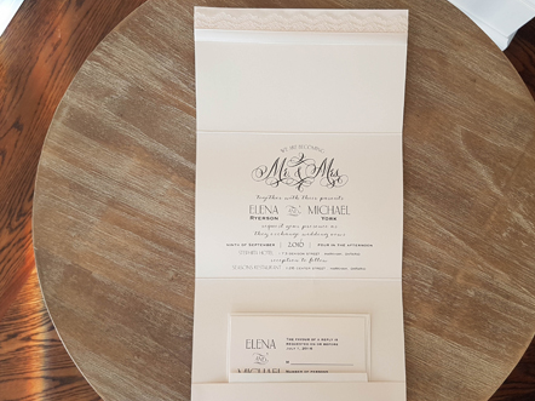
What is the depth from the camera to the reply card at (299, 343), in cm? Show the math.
Opposite edges: (227, 347), (369, 347)
Actual size across the view ~ 12.6 cm
Size in the image = 369 - 227 = 142 px
Focal length ~ 450 px
Depth = focal length * actual size / size in the image = 450 * 12.6 / 142 = 39.9 cm
